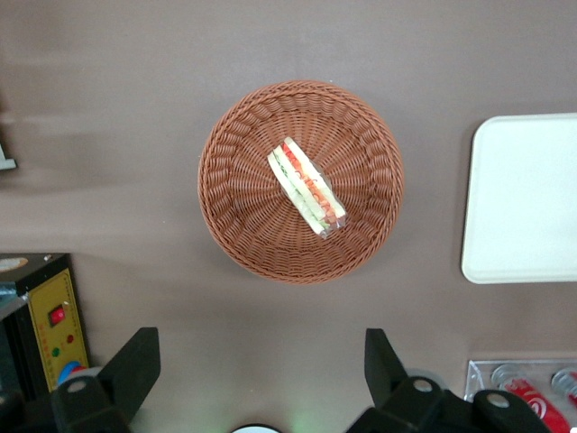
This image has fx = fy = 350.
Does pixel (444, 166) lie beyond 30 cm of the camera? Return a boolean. True
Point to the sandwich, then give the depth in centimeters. (306, 188), 45.9 cm
